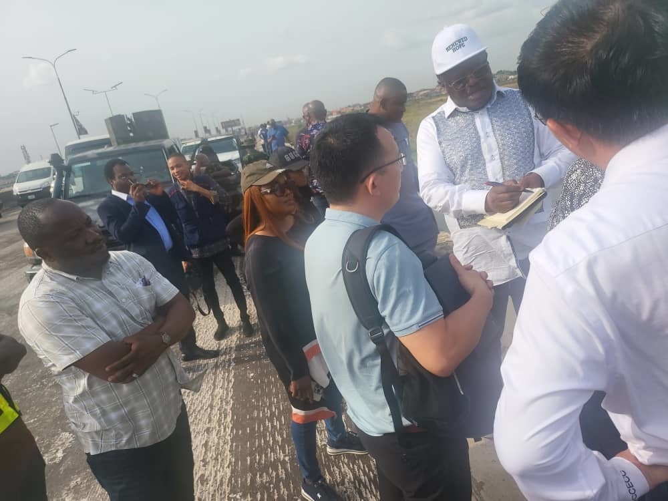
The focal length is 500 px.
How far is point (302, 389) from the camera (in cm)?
169.9
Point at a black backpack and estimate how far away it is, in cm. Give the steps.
Pixel: (409, 375)
Opposite edges: (357, 230), (471, 437)
Size in pixels = √((471 − 357)² + (437 − 230)²) = 236 px
Physical size ≈ 54.2 cm
Depth = focal length × physical size ÷ size in pixels = 500 × 54.2 ÷ 236 = 114.8 cm
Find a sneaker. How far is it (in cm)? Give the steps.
Pixel: (346, 445)
Opposite edges: (327, 446), (363, 445)
Size in pixels = √((363 − 327)² + (446 − 445)²) = 36 px
Physical size ≈ 14.8 cm
Depth = focal length × physical size ÷ size in pixels = 500 × 14.8 ÷ 36 = 205.6 cm
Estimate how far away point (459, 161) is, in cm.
189.1
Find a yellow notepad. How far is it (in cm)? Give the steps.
Pixel: (517, 212)
Opposite edges: (485, 227), (546, 194)
Size in pixels = √((546 − 485)² + (227 − 194)²) = 69 px
Physical size ≈ 22.4 cm
Depth = focal length × physical size ÷ size in pixels = 500 × 22.4 ÷ 69 = 162.3 cm
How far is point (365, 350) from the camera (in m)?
1.199
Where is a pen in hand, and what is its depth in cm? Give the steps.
Pixel: (503, 185)
Opposite edges: (485, 182), (533, 192)
Size in pixels = √((533 − 485)² + (192 − 182)²) = 49 px
Physical size ≈ 16.6 cm
Depth = focal length × physical size ÷ size in pixels = 500 × 16.6 ÷ 49 = 169.4 cm
